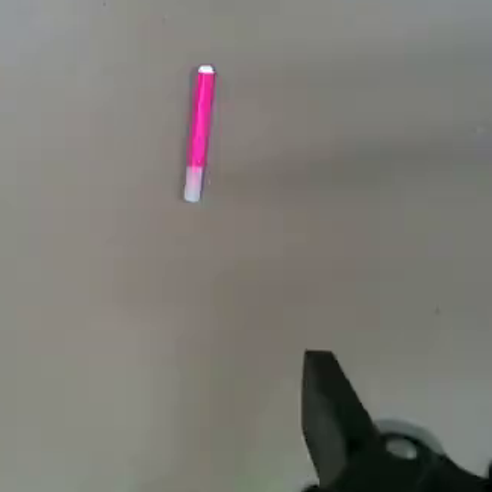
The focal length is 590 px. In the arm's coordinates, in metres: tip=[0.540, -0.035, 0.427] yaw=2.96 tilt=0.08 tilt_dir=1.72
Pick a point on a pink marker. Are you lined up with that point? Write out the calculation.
Pink marker: at (203, 93)
Where the gripper would land: (152, 134)
Error right in the picture ~ 0.048 m
Error up in the picture ~ 0.040 m
Picture right, in the arm's axes = (cos(yaw), sin(yaw)) = (cos(2.96), sin(2.96)) = (-0.984, 0.181)
Picture up, in the arm's axes = (-sin(yaw), cos(yaw)) = (-0.181, -0.984)
Move = error right * picture right + error up * picture up = 0.048 * (-0.984, 0.181) + 0.040 * (-0.181, -0.984) = (-0.054, -0.031) m
Target = tip + move = (0.540, -0.035) + (-0.054, -0.031) = (0.486, -0.066) m
Length of the move = sqrt((-0.054)**2 + (-0.031)**2) = 0.062 m
Lined up (within 0.02 m)? 0.062 >= 0.02, so no
